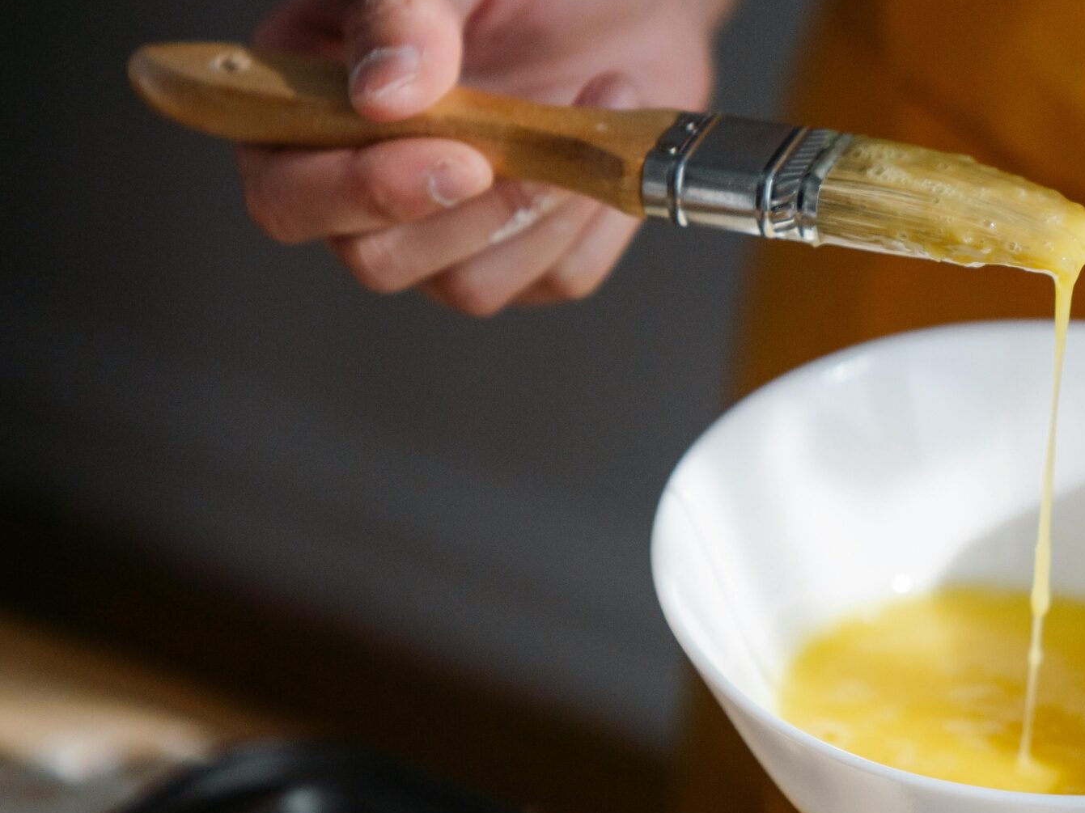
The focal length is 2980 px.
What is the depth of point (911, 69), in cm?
76.1
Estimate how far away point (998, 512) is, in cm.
63.9
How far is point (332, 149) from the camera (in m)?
0.617
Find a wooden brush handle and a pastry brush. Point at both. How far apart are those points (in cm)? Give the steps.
Wooden brush handle: at (336, 124), depth: about 61.0 cm
Pastry brush: at (653, 159), depth: about 55.9 cm
Gap across the image: about 6.7 cm
Depth gap = 61.0 - 55.9 = 5.1 cm
Total distance = sqrt(gap across the image^2 + depth gap^2) = sqrt(6.7^2 + 5.1^2) = 8.4 cm
